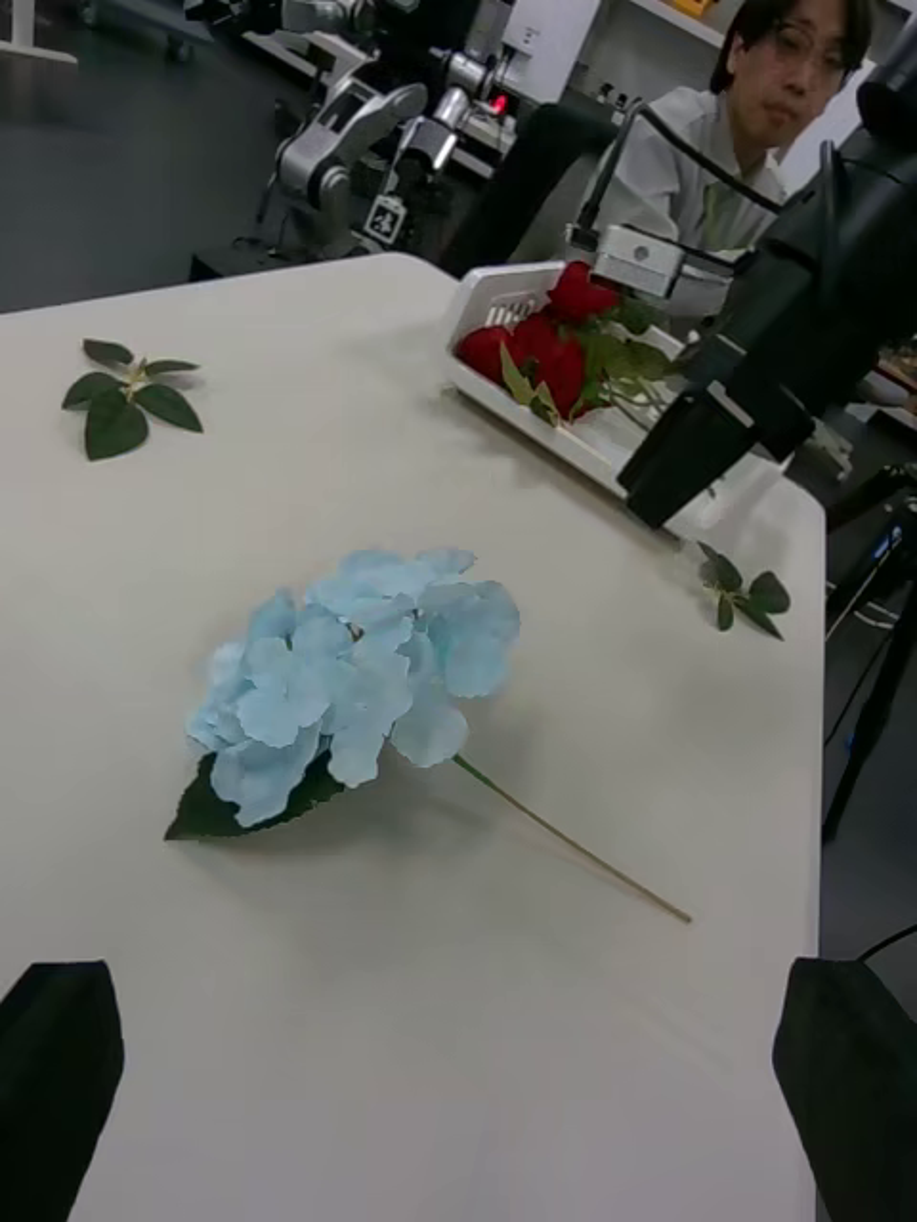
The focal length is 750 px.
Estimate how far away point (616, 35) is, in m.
4.987
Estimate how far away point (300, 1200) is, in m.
0.259
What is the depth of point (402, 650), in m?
0.342
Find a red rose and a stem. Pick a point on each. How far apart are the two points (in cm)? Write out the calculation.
Red rose: at (574, 298), depth ≈ 86.2 cm
Stem: at (650, 898), depth ≈ 41.8 cm
Gap across the image ≈ 52.4 cm
Depth gap = 86.2 − 41.8 = 44.4 cm
Distance = √(gap across the image² + depth gap²) = √(52.4² + 44.4²) = 68.7 cm
